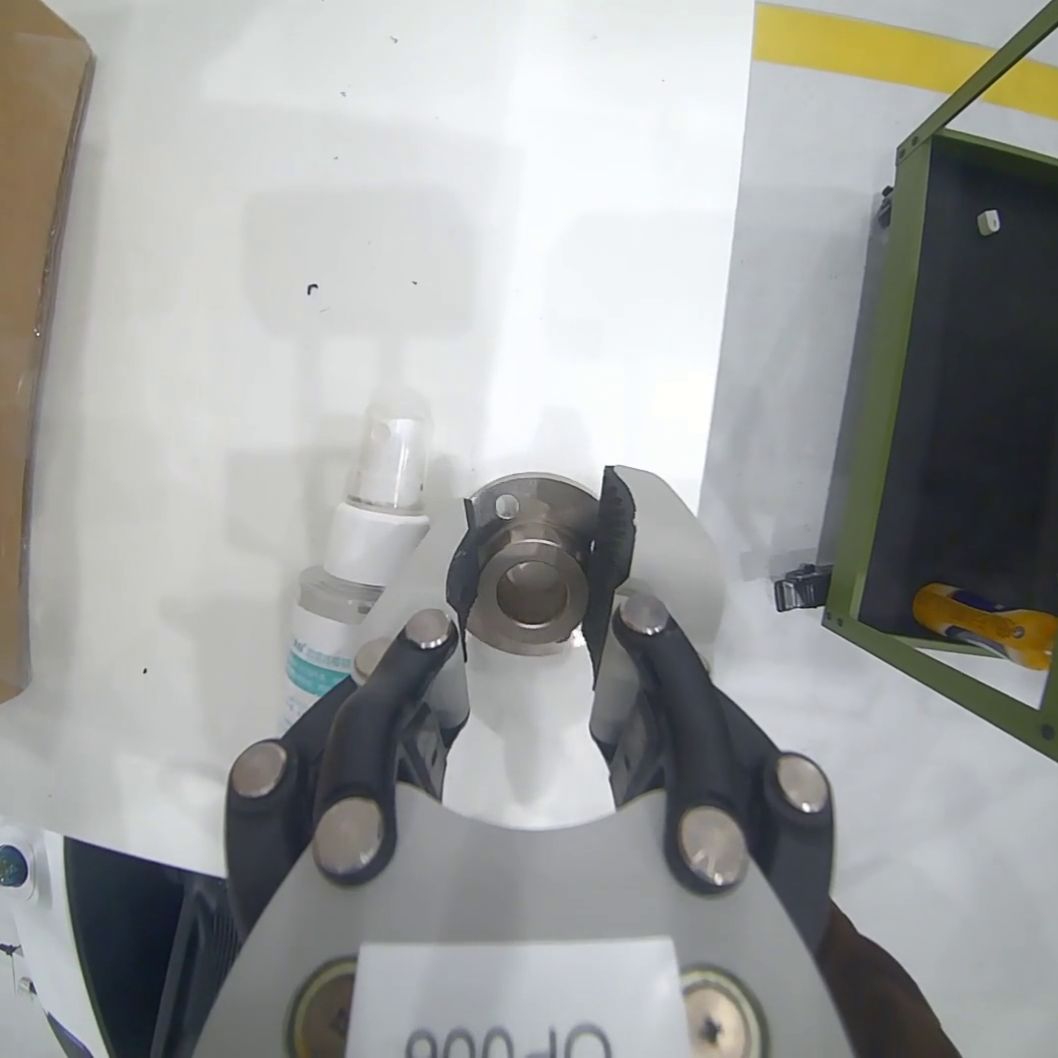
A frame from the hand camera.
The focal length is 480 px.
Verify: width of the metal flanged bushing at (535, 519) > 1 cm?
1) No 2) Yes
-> 2) Yes
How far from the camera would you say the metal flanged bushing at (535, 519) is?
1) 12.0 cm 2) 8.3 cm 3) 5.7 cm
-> 1) 12.0 cm
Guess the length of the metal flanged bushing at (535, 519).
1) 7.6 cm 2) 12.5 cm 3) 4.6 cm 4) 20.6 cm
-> 3) 4.6 cm
